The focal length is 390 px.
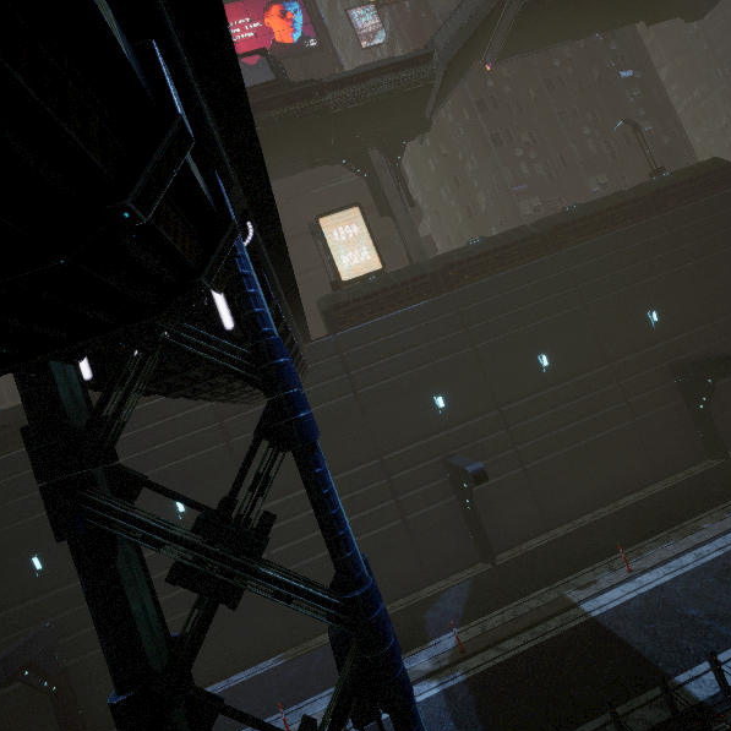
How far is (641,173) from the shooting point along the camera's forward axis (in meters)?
32.5

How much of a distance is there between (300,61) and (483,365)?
88.9 feet

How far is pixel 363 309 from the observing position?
61.3 ft

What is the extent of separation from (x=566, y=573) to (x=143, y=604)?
583 inches

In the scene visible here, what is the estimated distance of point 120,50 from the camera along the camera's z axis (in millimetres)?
1999

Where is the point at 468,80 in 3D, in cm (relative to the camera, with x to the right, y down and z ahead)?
(808, -2241, 3133)

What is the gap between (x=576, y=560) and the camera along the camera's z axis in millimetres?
14957

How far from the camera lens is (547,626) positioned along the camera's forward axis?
1214 cm

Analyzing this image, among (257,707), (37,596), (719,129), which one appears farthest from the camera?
(719,129)

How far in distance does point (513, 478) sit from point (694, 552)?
6.51 metres

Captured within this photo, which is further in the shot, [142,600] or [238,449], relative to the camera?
[238,449]

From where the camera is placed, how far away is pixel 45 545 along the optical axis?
16047 millimetres

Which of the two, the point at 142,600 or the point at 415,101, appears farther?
the point at 415,101

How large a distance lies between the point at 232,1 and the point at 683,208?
35.1m

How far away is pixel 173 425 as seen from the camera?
1686cm

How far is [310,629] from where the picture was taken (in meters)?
16.6

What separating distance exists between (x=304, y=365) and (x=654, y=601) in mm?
13092

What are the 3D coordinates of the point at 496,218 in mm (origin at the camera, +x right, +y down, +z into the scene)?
(10577, -11836, 31997)

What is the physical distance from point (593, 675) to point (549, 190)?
32.9m

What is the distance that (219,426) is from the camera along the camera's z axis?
17.1 m

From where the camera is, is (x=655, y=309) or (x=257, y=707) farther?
(x=655, y=309)

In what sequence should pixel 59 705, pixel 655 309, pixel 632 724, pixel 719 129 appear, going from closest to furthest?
1. pixel 632 724
2. pixel 59 705
3. pixel 655 309
4. pixel 719 129

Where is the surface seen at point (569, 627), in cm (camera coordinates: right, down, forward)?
(617, 793, 1176)
